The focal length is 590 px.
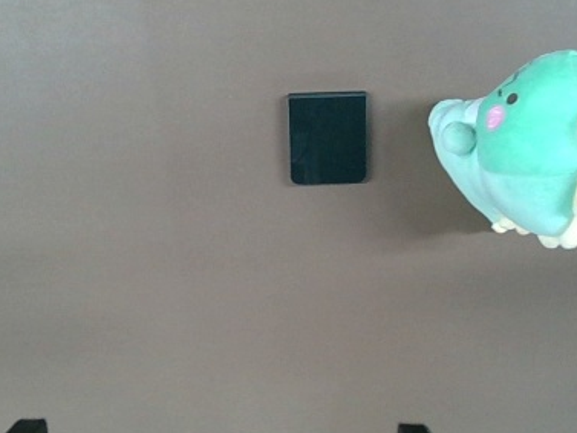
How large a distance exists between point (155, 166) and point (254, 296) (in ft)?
0.54

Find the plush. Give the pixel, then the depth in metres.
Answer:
[539, 146], 0.385 metres

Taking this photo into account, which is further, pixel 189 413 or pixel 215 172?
pixel 189 413

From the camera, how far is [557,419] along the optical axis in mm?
624

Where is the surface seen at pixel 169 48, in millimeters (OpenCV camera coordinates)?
(-110, -155, 543)

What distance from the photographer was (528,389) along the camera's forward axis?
617mm

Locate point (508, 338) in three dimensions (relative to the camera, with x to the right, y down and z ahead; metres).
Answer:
(0.222, 0.124, 0.604)

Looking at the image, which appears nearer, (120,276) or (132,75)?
(132,75)

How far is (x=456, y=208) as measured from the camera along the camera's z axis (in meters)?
0.57

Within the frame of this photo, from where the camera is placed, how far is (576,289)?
0.59 m

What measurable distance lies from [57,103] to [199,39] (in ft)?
0.49

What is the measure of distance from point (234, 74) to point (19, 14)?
208mm

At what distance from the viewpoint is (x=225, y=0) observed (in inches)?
20.97

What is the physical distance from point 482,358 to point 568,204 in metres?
0.27

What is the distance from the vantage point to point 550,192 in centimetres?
39.0

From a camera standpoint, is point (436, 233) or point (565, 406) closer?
point (436, 233)

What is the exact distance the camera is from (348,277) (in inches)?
23.33

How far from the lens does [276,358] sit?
616 mm
